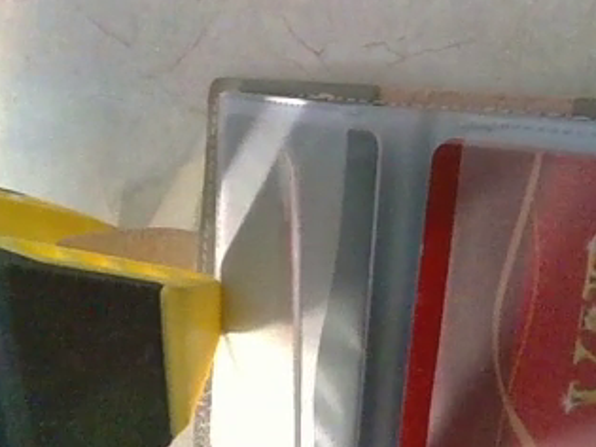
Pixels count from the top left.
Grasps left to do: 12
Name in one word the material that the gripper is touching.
Plastic
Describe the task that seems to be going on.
The gripper seems to be grasping or moving a clear plastic holder with something red inside.
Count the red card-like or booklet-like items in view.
There is one red item.
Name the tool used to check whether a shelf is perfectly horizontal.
A spirit level
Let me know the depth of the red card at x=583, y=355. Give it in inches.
4.4 inches
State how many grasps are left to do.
12 grasps
